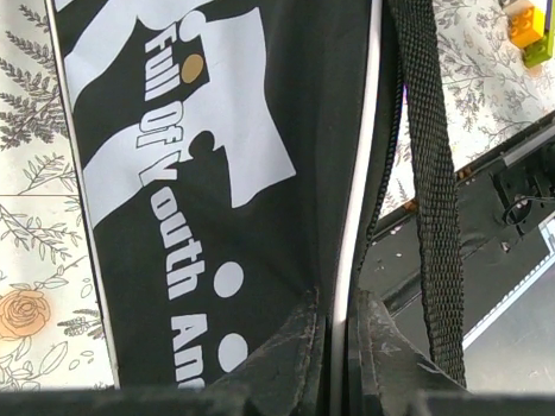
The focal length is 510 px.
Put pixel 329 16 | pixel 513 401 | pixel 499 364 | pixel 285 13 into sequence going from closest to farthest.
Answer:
pixel 513 401 → pixel 329 16 → pixel 285 13 → pixel 499 364

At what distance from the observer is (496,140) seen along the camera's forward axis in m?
0.519

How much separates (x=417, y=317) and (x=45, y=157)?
0.976 ft

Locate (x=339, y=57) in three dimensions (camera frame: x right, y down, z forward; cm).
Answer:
(1.7, -4.0, 13.7)

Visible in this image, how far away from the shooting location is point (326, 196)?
129 millimetres

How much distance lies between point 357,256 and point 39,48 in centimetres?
29.0

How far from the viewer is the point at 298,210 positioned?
0.148 m

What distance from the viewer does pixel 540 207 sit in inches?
20.41

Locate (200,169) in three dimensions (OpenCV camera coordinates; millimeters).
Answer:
(-25, -13, 181)

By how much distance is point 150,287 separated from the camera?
18.7 centimetres

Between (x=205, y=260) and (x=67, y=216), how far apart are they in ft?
0.591

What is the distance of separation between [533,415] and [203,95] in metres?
0.170

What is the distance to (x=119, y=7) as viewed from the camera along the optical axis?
230 millimetres

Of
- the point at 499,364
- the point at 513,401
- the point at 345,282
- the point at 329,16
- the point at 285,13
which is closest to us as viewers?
the point at 513,401

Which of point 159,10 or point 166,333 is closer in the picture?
point 166,333

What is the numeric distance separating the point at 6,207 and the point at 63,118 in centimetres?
6.3

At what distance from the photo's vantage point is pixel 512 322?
18.64 inches

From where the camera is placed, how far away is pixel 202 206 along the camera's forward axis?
6.95 inches

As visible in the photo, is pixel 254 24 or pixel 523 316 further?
pixel 523 316

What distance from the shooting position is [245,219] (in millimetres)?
162

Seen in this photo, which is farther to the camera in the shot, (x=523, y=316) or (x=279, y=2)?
(x=523, y=316)

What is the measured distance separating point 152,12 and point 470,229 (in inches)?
14.17

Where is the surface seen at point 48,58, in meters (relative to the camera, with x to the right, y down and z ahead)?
(-0.137, -0.090, 0.336)
